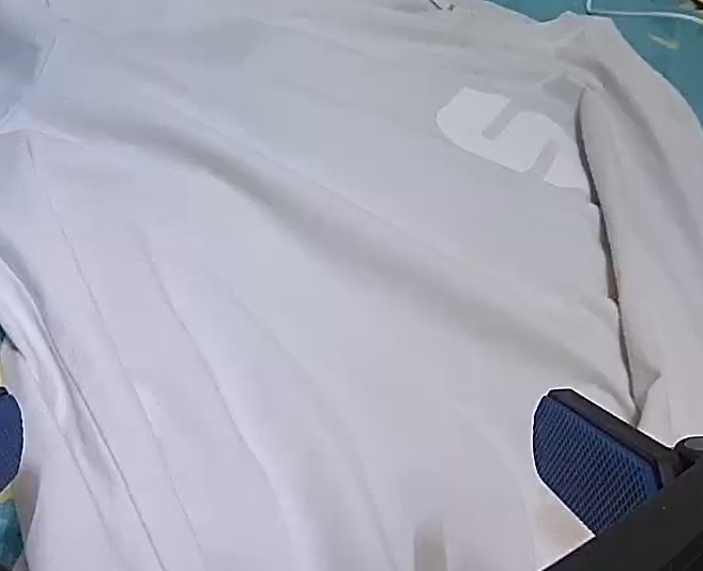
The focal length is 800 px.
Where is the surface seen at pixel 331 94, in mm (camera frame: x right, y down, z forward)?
(-9, -91, 373)

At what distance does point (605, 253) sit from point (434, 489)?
16.5 centimetres

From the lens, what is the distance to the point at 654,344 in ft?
1.07

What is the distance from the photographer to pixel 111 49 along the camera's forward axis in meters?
0.33

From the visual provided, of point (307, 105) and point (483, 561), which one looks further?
point (307, 105)

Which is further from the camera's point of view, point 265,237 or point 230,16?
point 230,16

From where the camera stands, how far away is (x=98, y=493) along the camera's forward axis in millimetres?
202

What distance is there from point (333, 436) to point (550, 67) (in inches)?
12.96

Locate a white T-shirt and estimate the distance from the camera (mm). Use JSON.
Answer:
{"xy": [273, 188], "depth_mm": 314}

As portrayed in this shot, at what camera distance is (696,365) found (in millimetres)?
332

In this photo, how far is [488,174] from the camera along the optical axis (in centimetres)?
37.9

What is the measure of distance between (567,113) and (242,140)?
22.1cm

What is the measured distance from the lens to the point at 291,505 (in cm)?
23.0

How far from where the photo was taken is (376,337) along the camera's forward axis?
292 millimetres

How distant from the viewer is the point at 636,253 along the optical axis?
364 mm

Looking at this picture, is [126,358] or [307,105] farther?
[307,105]

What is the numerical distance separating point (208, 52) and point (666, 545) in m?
0.33

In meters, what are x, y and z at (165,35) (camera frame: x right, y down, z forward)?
(-0.087, -0.118, 0.357)

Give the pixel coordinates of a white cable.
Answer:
[685,17]
